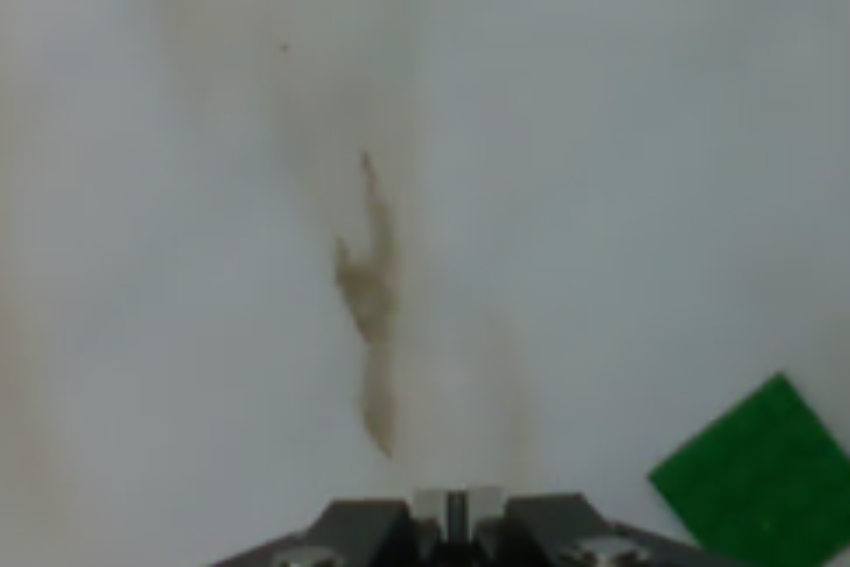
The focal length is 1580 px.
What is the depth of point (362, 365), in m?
0.299
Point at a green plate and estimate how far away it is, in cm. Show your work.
Location: (771, 470)
Endpoints: (714, 424), (822, 562)
Apparent span = √((822 − 714)² + (562 − 424)²) = 175 px
True span ≈ 3.2 cm
Depth = focal length × true span / apparent span = 1580 × 3.2 / 175 = 28.9 cm
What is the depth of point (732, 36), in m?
0.294
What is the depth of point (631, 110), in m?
0.296
